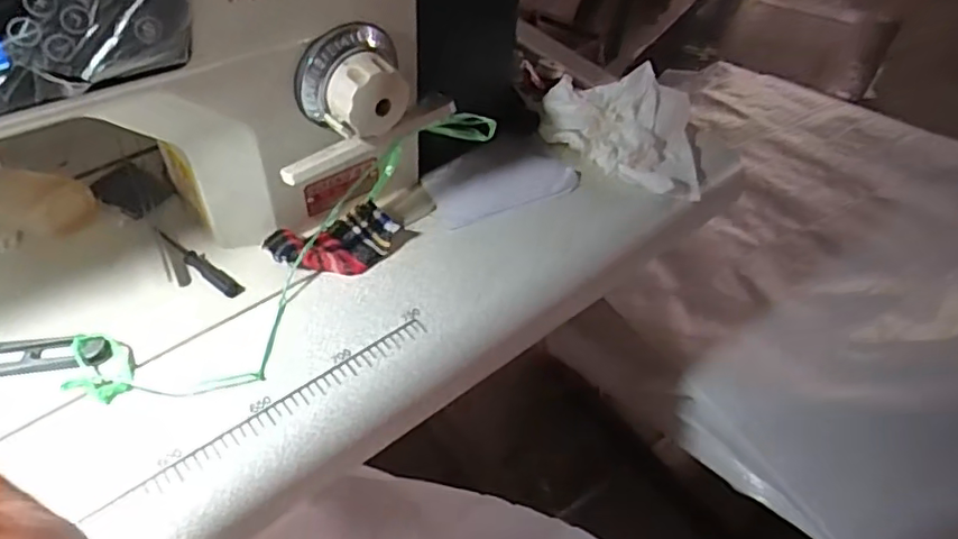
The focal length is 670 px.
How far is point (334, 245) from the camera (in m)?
0.419
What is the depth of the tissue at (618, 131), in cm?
50.4
